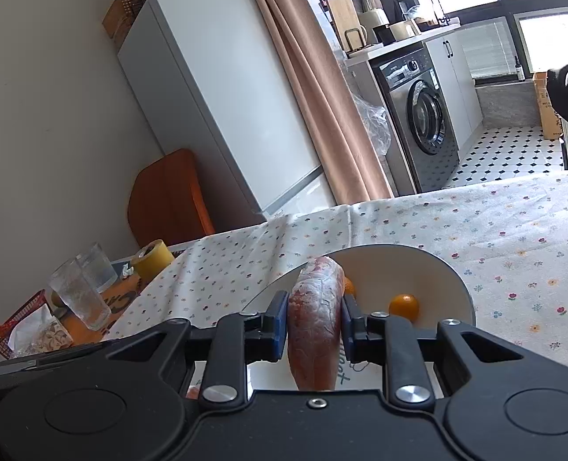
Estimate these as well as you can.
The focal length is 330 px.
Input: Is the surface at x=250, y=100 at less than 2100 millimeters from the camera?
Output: Yes
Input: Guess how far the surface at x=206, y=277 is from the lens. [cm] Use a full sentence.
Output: Along the camera's viewing axis, the surface at x=206, y=277 is 48.3 centimeters out.
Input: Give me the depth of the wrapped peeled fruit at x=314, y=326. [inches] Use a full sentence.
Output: Relative to the camera, the wrapped peeled fruit at x=314, y=326 sits at a depth of 4.3 inches.
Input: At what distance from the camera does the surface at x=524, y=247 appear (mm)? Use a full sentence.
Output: The estimated depth of the surface at x=524, y=247 from the camera is 236 millimeters.
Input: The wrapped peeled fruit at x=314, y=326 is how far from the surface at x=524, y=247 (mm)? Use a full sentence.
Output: In the real scene, the surface at x=524, y=247 and the wrapped peeled fruit at x=314, y=326 are separated by 239 millimeters, point to point.
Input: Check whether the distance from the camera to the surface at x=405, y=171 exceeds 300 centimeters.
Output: No
